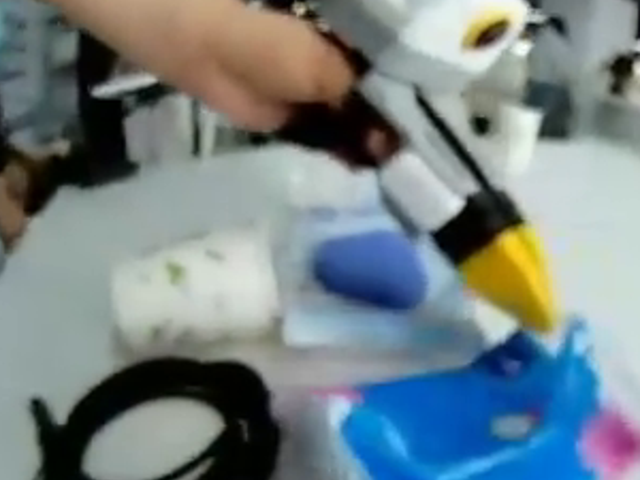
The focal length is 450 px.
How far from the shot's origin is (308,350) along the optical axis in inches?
9.26

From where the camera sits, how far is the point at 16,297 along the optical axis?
314 mm

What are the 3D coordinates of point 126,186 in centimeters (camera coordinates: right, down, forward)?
(-26.6, -8.3, 58.6)

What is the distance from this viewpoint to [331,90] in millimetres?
190

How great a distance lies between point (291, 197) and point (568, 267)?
0.940ft

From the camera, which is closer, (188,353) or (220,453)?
(220,453)

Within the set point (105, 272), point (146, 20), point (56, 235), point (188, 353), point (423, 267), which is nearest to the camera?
point (146, 20)

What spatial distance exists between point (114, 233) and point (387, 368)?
1.058ft

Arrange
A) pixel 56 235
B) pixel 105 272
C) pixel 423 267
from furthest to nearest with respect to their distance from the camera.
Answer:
pixel 56 235
pixel 105 272
pixel 423 267

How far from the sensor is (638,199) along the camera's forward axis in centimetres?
54.5

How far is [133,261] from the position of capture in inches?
8.47

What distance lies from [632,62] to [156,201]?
120.92 inches

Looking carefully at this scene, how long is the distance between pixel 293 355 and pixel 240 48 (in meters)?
0.155

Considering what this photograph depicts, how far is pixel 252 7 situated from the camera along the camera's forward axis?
0.190 m

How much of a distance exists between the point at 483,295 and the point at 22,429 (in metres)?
0.234

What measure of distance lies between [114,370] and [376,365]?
0.145 metres

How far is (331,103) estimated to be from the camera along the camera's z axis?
20.1cm

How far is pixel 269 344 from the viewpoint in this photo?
0.243 m

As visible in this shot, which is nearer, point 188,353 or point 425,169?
point 425,169

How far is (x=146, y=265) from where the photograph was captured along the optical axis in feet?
0.692

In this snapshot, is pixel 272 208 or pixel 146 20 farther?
pixel 272 208

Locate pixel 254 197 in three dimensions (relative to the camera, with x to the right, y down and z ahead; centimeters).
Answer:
(-7.2, -4.8, 49.6)

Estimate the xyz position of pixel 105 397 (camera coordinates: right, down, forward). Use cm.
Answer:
(-10.5, 6.9, 18.9)
